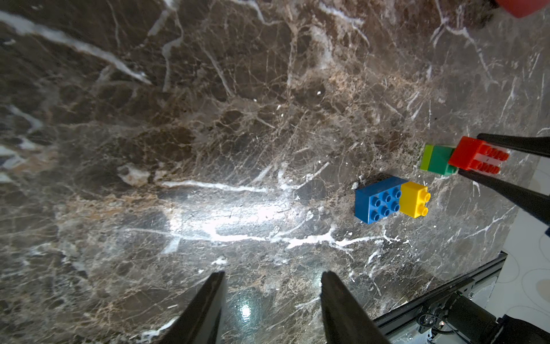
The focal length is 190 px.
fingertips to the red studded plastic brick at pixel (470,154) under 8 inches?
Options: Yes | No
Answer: No
